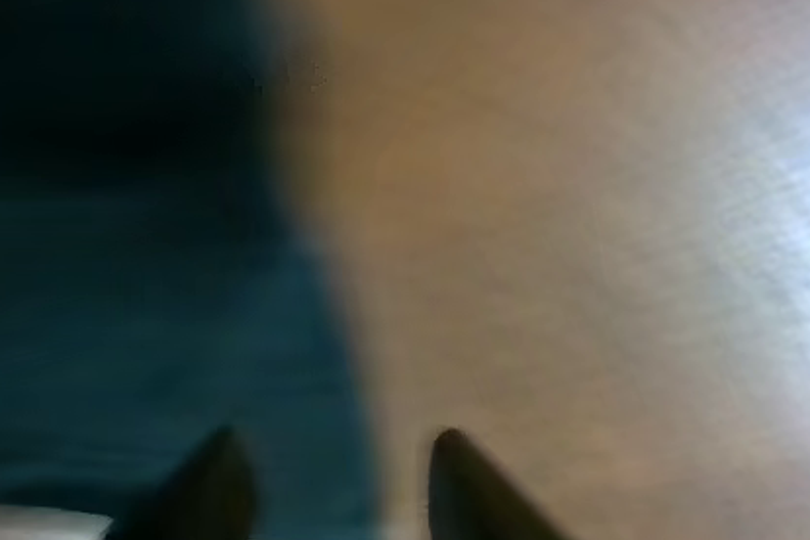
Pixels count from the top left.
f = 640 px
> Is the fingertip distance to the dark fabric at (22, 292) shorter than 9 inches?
yes
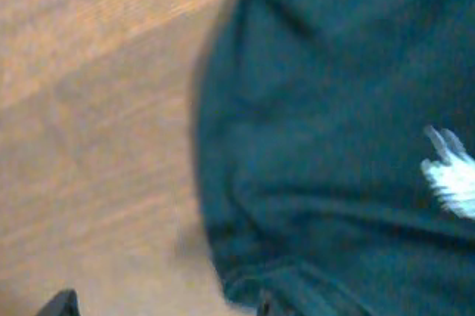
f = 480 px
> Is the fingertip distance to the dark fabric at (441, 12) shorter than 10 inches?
yes
